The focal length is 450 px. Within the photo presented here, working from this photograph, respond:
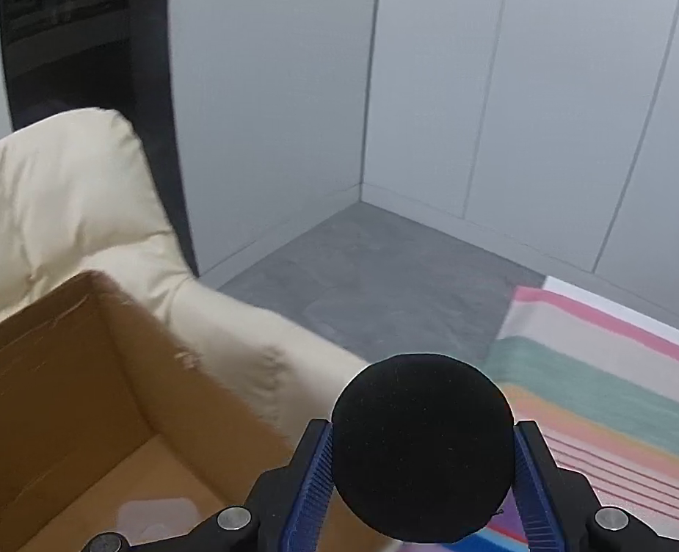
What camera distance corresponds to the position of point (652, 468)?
34.7cm

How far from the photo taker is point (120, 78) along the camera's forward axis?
80.1cm

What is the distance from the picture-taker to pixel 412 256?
1.437m

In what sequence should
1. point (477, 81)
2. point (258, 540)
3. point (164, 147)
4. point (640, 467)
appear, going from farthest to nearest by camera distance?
point (477, 81) → point (164, 147) → point (640, 467) → point (258, 540)

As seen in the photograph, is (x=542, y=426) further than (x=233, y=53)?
No

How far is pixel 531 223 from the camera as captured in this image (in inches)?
51.85

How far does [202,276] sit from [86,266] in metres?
0.789

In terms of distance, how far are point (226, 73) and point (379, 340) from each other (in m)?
0.783

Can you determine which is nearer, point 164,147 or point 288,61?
point 164,147

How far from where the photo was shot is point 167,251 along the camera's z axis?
496mm

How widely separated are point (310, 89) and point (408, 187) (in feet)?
1.674

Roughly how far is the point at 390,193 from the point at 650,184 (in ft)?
2.968

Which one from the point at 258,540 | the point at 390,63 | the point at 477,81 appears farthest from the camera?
the point at 390,63

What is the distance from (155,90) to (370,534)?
973mm

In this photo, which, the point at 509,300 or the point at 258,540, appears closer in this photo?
the point at 258,540

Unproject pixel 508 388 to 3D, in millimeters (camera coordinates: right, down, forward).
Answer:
(178, 119, 443)

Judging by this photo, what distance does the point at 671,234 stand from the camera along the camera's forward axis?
1.018 meters

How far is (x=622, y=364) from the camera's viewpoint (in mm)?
467

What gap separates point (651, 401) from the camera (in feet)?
1.367

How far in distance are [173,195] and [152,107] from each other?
236mm

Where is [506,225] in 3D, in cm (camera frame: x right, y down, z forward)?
(53.5, -17.0, 138.2)

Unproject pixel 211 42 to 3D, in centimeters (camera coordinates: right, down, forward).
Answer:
(-32.0, -54.8, 93.6)

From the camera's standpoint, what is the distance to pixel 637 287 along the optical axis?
115.9cm
